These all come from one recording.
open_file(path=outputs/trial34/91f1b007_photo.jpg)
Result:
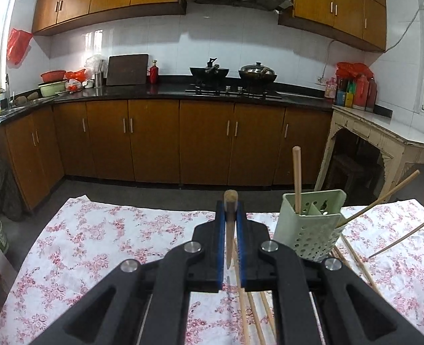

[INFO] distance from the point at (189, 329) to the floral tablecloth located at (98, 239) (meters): 0.26
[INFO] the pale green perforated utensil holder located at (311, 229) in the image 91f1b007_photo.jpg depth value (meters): 0.29
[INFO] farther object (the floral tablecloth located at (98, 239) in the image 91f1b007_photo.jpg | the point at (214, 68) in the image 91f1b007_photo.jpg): point at (214, 68) in the image 91f1b007_photo.jpg
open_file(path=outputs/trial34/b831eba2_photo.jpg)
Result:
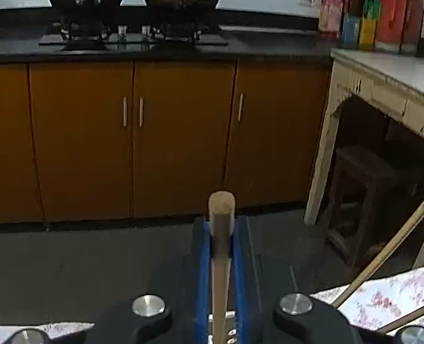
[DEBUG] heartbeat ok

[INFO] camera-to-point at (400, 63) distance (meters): 1.38
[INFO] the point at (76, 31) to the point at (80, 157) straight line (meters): 0.50
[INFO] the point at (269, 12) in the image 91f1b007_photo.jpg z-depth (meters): 1.45
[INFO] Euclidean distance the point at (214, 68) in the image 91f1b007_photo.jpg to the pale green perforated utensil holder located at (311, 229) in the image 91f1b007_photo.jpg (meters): 1.34
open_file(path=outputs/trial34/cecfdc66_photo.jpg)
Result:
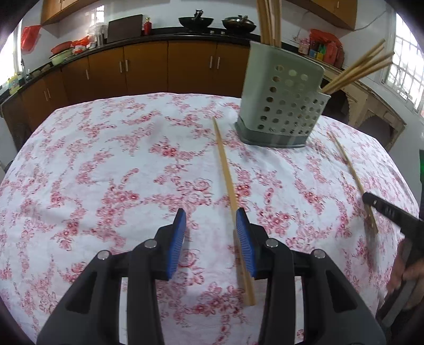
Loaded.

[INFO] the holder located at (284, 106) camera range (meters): 0.19
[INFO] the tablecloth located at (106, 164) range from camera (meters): 0.18
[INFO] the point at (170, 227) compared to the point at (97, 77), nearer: point at (170, 227)
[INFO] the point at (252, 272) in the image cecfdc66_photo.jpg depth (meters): 0.07
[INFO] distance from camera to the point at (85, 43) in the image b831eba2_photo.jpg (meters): 1.32
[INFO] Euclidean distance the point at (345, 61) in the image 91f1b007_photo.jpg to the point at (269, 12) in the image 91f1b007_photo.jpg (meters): 1.00
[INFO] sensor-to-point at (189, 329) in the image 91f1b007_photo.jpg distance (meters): 0.24
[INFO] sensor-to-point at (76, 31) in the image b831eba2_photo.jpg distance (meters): 1.41
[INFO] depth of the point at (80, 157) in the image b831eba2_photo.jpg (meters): 1.42
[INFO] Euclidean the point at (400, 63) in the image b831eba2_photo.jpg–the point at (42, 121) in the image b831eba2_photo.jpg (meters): 1.39
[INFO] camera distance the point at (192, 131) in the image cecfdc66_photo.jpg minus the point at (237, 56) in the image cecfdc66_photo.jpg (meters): -0.81
